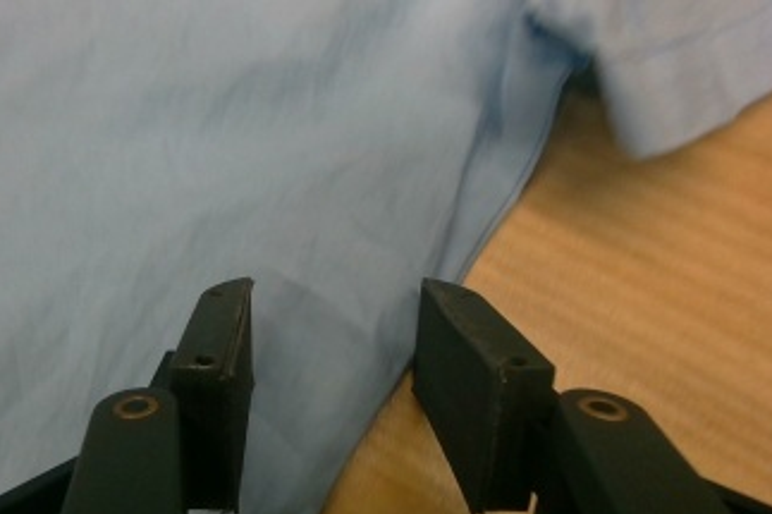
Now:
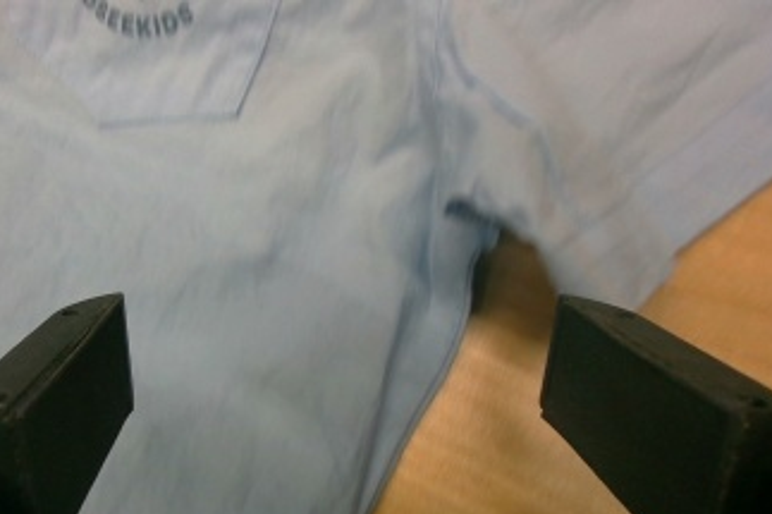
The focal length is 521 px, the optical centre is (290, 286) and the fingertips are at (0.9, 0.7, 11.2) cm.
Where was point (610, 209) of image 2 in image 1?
[685, 38]
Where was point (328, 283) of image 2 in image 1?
[398, 97]
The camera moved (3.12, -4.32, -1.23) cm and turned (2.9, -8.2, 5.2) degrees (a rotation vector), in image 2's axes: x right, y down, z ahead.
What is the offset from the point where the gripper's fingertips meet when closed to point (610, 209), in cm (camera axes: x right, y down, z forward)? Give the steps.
In image 1: (685, 38)
Lens distortion: small
With the camera's turn undone = (685, 38) rotated by (-2.9, 8.2, -5.2) degrees = (777, -1)
Parallax in y = -1 - 209 = -210 px
Pixels from centre = -1 - 286 = -287 px
Depth = (focal length * move down - pixels from centre * move ahead) / parallax = (521 * (-4.32) - (-287) * (-1.23)) / (-210) = (-2250.72 - 353.01) / (-210) = -2603.73 / (-210) = 12.4 cm
Right of the camera = (x - centre x) * depth / focal length = (610 - 290) * 12.4 / 521 = 7.6 cm
Down from the camera = (y - centre y) * depth / focal length = (209 - 286) * 12.4 / 521 = -1.8 cm
From the fingertips = (right, down, depth) - fingertips = (7.6, -1.8, 12.4) - (0.9, 0.7, 11.2) = (6.7, -2.5, 1.2) cm
Would the fingertips close on that exact spot? no
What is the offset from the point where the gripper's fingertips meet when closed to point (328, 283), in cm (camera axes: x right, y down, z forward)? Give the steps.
In image 1: (398, 97)
Lens distortion: small
With the camera's turn undone = (398, 97) rotated by (-2.9, 8.2, -5.2) degrees = (459, 107)
Parallax in y = 107 - 283 = -176 px
Pixels from centre = 107 - 286 = -179 px
Depth = (focal length * move down - pixels from centre * move ahead) / parallax = (521 * (-4.32) - (-179) * (-1.23)) / (-176) = (-2250.72 - 220.17) / (-176) = -2470.89 / (-176) = 14.0 cm
Right of the camera = (x - centre x) * depth / focal length = (328 - 290) * 14.0 / 521 = 1.0 cm
Down from the camera = (y - centre y) * depth / focal length = (283 - 286) * 14.0 / 521 = -0.1 cm
From the fingertips = (right, down, depth) - fingertips = (1.0, -0.1, 14.0) - (0.9, 0.7, 11.2) = (0.1, -0.8, 2.8) cm
Would the fingertips close on that exact spot? no
